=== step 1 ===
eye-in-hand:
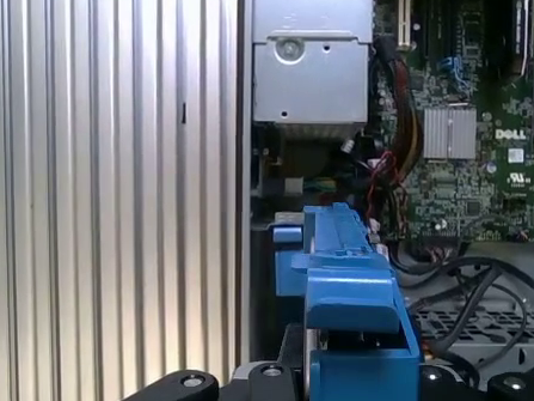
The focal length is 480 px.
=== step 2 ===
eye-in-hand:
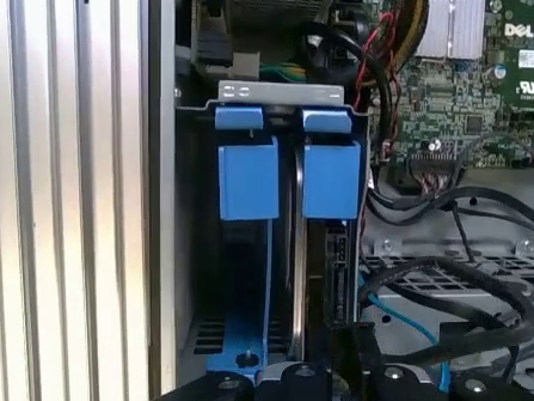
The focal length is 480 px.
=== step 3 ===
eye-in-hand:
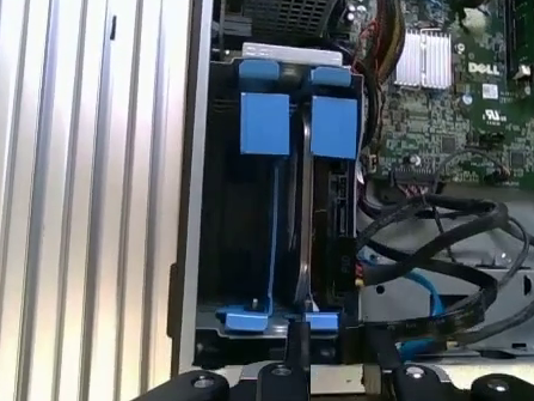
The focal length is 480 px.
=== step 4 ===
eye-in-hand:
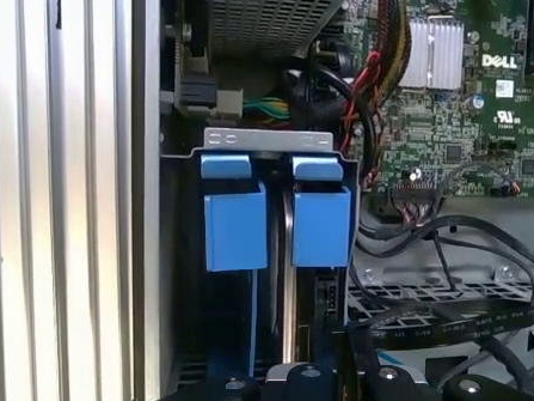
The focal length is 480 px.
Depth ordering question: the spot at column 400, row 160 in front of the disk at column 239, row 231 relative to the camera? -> no
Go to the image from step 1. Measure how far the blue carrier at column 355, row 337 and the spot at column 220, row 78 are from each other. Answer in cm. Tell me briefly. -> Roughly 36.0 cm in a straight line.
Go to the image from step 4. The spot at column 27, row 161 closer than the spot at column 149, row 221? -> no
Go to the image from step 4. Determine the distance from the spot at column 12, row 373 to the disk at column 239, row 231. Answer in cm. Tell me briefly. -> About 23.3 cm, straight-line.
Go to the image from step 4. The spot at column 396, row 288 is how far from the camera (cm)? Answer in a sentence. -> The depth is 31.2 cm.
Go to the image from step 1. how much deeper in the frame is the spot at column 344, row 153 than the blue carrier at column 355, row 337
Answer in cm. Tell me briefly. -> Approximately 25.7 cm.
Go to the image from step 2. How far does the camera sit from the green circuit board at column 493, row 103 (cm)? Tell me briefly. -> Roughly 30.5 cm from the viewpoint.
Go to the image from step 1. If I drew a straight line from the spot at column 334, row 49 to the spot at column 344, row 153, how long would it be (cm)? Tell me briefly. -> Just about 12.0 cm.
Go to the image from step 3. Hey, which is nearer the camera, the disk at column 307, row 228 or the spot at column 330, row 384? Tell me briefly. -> The spot at column 330, row 384, it seems.
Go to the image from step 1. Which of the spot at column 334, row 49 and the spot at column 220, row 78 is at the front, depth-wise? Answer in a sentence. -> It's the spot at column 334, row 49.
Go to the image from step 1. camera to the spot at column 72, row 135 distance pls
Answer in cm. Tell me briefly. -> About 43.4 cm.
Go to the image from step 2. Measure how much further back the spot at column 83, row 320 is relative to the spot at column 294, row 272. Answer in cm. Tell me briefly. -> 14.3 cm behind.
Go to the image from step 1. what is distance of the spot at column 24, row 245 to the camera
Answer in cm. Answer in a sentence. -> It's about 43.7 cm away.
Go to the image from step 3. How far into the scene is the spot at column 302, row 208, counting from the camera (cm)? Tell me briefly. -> Looks like 20.6 cm.
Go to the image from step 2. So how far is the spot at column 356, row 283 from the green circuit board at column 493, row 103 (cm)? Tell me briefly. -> Around 19.6 cm.
